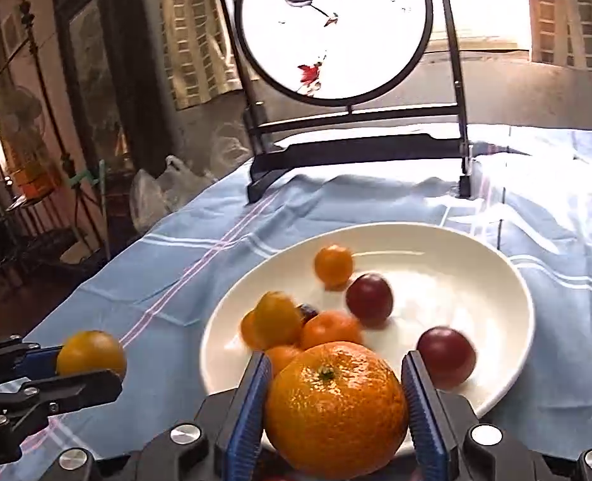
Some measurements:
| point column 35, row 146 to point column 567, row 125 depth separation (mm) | 1195 |
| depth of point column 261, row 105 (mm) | 664 |
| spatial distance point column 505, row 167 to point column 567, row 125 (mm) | 703 |
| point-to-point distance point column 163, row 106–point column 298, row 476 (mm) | 1756 |
